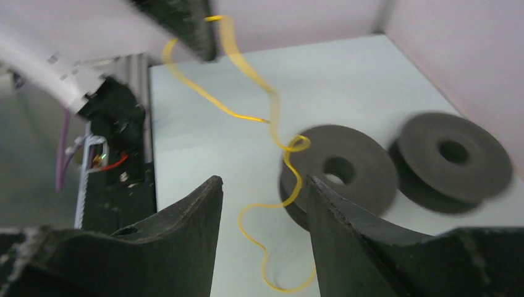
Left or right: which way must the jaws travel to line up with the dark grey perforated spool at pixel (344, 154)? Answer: Right
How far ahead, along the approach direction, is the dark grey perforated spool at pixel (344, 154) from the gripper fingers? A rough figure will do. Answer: Approx. 21 centimeters
